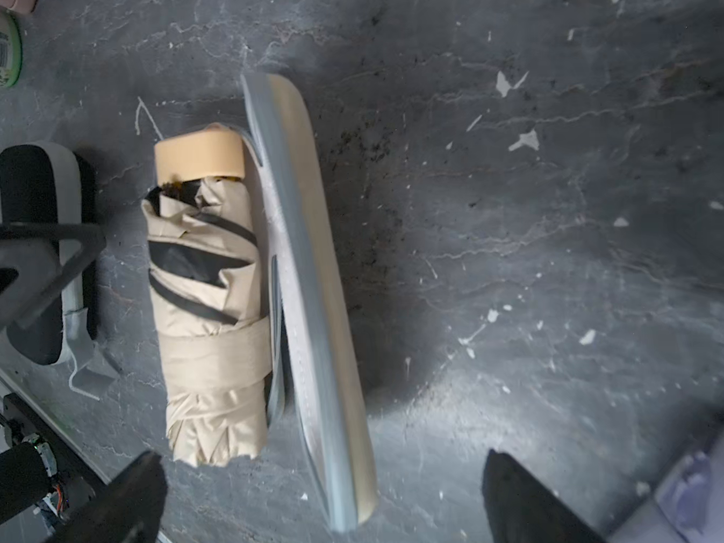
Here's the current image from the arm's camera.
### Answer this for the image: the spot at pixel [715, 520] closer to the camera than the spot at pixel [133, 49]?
Yes

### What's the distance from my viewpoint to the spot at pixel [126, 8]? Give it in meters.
~0.236 m

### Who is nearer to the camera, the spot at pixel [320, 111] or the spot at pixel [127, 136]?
The spot at pixel [320, 111]

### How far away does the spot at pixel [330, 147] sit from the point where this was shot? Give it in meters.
~0.194 m

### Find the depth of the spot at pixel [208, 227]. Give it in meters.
~0.181 m

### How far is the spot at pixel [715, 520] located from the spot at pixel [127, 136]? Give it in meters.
~0.367 m

